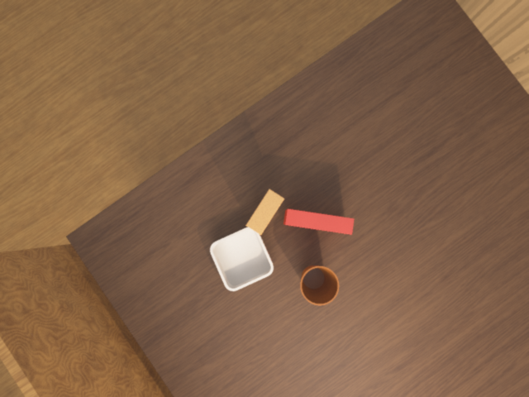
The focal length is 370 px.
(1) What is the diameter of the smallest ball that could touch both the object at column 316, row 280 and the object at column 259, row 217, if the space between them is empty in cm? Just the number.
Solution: 13
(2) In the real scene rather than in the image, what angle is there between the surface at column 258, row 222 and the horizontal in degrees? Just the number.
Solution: 0
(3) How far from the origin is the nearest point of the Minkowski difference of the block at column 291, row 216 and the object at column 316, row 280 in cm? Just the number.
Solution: 8
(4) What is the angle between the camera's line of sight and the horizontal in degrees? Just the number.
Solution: 87
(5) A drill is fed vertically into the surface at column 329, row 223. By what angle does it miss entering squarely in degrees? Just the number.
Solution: 0
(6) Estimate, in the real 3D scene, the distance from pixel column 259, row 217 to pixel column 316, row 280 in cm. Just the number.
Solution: 28
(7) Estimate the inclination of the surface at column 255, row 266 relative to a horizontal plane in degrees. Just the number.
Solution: 0
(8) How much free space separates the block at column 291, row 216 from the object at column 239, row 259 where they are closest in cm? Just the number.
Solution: 6
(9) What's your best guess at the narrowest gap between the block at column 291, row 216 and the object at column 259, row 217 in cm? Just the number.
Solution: 2
